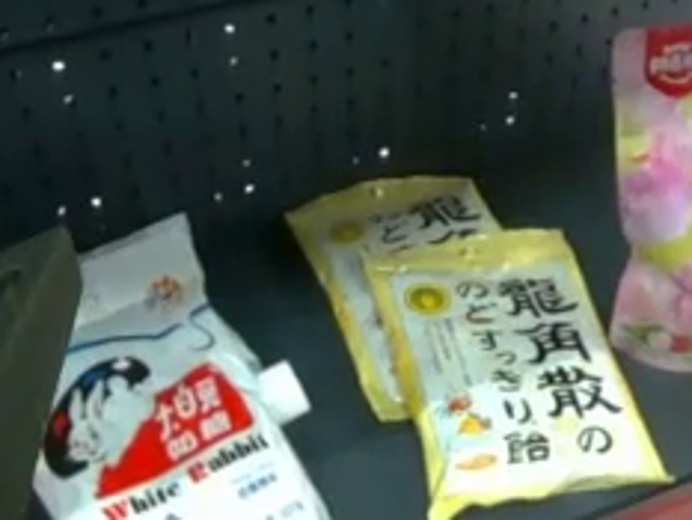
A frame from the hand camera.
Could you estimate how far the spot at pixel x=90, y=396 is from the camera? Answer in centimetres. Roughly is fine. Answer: 50 centimetres
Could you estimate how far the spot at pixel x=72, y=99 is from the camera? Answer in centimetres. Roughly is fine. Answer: 57 centimetres
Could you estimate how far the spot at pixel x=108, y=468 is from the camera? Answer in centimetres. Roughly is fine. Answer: 48 centimetres
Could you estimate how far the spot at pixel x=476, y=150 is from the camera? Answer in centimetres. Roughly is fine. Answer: 70 centimetres
